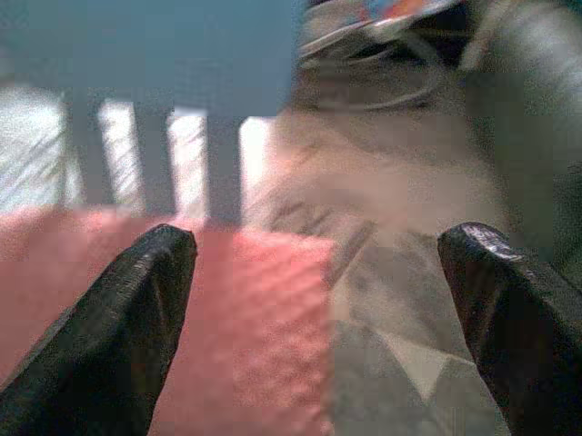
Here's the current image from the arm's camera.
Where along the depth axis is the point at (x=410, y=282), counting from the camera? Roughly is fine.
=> The depth is 83 cm.
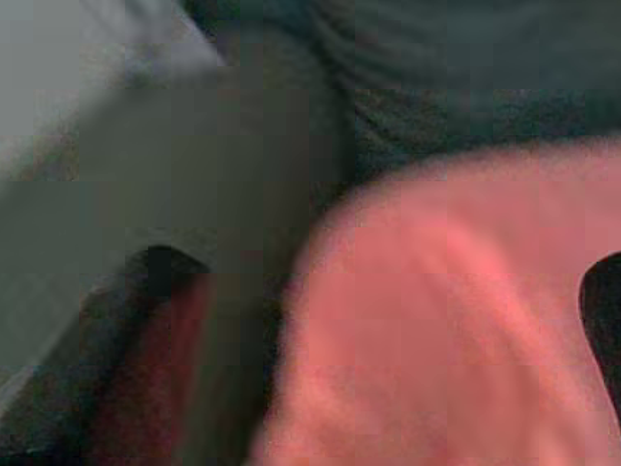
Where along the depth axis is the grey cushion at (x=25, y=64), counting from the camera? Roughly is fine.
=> The depth is 35 cm.
